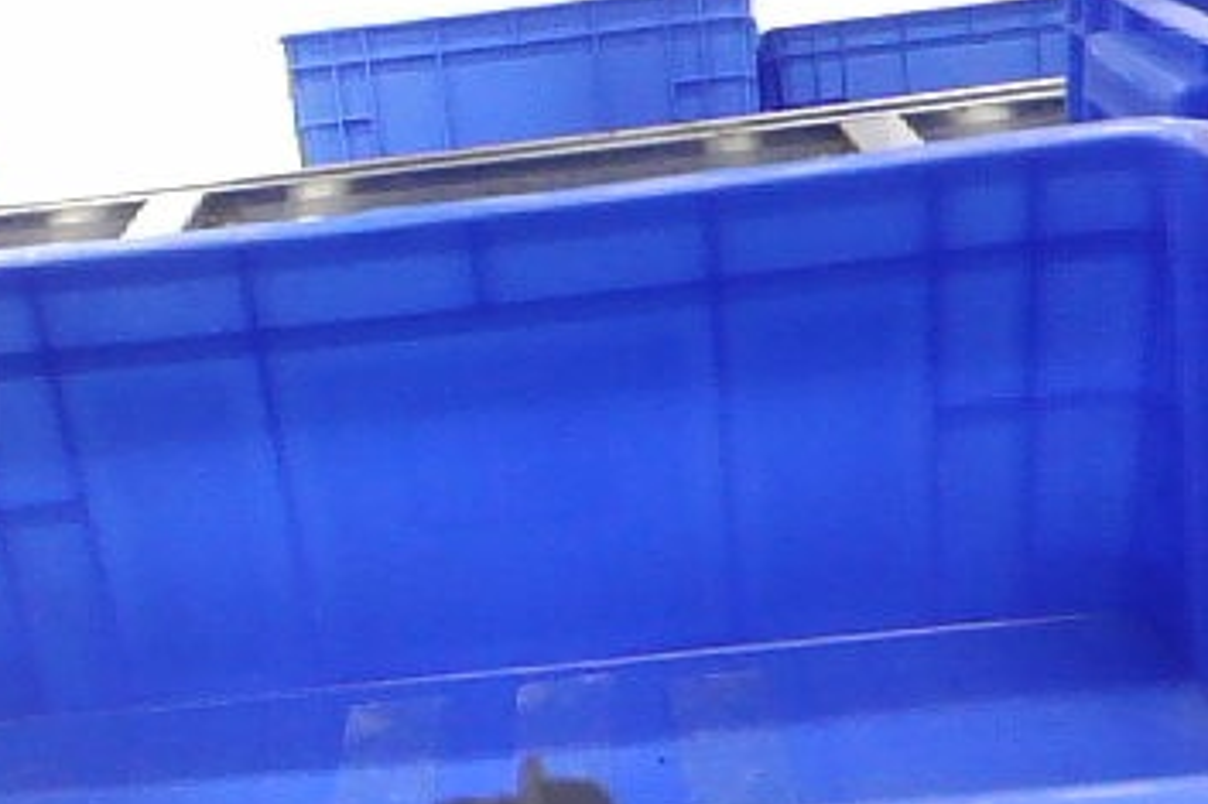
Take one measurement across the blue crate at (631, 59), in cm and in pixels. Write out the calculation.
Actual size ≈ 42.9 cm
Edges: (295, 101), (754, 46)
Apparent size = √((754 − 295)² + (101 − 46)²) = 462 px
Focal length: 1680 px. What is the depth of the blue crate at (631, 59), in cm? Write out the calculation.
Distance = focal length × actual size ÷ apparent size = 1680 × 42.9 ÷ 462 = 156.0 cm
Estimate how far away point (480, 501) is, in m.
0.53
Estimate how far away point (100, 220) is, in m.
1.20
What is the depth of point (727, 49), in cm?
156.2
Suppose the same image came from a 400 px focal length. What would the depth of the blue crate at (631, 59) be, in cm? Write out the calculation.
Distance = focal length × actual size ÷ apparent size = 400 × 42.9 ÷ 462 = 37.1 cm
